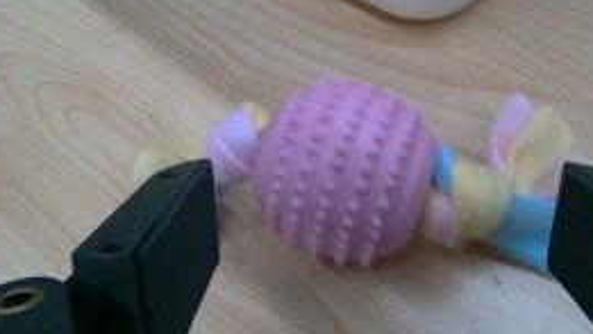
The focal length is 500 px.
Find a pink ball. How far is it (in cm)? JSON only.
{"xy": [348, 146], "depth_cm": 12.7}
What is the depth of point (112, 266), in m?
0.066
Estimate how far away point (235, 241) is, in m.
0.174
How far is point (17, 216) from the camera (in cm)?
18.0
